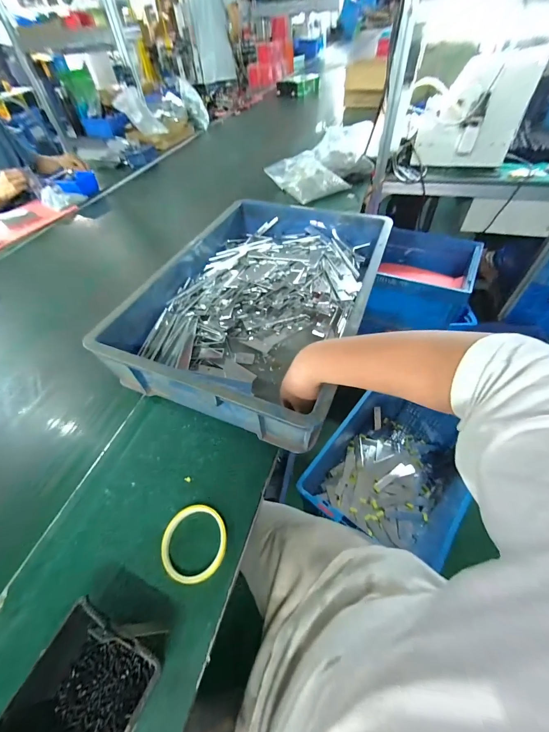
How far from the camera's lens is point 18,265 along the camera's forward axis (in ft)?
3.339

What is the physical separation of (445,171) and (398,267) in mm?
412

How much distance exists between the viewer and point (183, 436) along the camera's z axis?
51.1 centimetres

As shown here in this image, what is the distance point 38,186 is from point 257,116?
1748mm

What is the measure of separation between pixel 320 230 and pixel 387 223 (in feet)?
0.535

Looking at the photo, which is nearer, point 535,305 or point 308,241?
point 308,241

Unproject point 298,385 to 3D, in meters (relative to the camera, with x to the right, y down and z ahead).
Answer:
(0.034, 0.029, 0.417)

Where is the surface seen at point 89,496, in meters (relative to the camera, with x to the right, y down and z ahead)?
(-0.288, 0.204, 0.446)

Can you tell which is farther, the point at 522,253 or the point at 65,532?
the point at 522,253

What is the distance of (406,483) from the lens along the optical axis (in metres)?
1.101

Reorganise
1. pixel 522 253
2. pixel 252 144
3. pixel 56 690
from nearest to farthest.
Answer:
pixel 56 690, pixel 522 253, pixel 252 144

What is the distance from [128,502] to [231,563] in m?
0.185

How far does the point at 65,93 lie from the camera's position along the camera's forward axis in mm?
1925

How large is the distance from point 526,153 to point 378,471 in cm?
143.6

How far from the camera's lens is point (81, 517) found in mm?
430

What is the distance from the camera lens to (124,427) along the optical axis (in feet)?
1.712

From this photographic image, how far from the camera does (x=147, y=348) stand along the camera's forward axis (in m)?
0.586

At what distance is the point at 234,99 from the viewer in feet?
7.160

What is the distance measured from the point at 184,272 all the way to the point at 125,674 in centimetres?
64.9

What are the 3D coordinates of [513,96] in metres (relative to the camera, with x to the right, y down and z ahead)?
(0.824, -0.927, 1.020)

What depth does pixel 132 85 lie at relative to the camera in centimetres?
161.6

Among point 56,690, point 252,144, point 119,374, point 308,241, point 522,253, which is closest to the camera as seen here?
point 56,690

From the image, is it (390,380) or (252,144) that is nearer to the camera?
(390,380)
